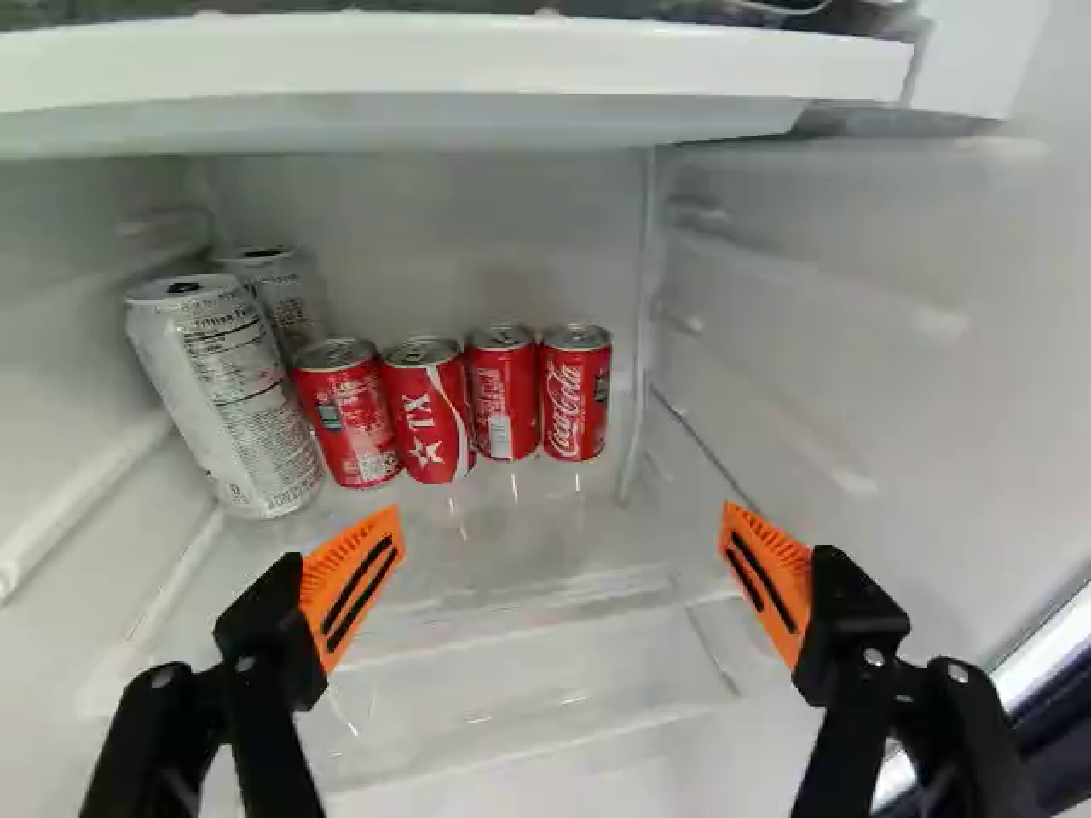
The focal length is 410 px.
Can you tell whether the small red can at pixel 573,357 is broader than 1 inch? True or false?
True.
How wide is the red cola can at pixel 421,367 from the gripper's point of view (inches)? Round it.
2 inches.
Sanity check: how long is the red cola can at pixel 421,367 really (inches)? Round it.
4 inches.
